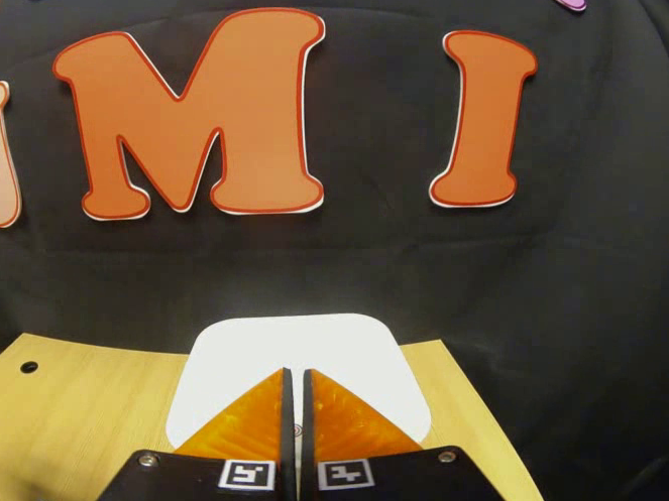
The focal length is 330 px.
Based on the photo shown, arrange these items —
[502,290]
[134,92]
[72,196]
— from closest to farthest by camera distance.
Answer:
[134,92] → [72,196] → [502,290]

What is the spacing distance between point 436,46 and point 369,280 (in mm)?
387

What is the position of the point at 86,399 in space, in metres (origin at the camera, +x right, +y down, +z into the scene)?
(-0.443, 0.331, 0.403)

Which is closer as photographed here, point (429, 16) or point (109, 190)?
point (429, 16)

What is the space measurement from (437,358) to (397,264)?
0.898 ft

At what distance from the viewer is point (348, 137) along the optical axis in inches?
14.35

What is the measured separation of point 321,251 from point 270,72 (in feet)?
0.900

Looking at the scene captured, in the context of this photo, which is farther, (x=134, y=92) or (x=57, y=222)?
(x=57, y=222)

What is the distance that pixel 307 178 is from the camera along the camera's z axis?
385 mm

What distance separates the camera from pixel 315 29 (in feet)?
0.928

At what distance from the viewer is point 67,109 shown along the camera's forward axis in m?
0.272

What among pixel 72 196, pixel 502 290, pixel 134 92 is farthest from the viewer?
pixel 502 290

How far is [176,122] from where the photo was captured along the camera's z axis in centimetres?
31.7

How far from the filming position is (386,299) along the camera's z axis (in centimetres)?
51.8

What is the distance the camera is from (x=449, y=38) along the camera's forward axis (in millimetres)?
305

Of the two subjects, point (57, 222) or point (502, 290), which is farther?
point (502, 290)

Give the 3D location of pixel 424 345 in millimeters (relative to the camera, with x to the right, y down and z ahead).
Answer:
(184, 216, 608)

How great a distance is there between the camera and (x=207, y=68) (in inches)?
11.31

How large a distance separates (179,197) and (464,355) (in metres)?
0.643

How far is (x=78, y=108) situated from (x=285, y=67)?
10.83 inches

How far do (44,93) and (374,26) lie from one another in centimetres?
44.6

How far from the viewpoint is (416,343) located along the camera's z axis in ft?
1.966

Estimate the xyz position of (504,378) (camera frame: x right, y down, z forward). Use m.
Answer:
(0.352, 0.295, 0.544)
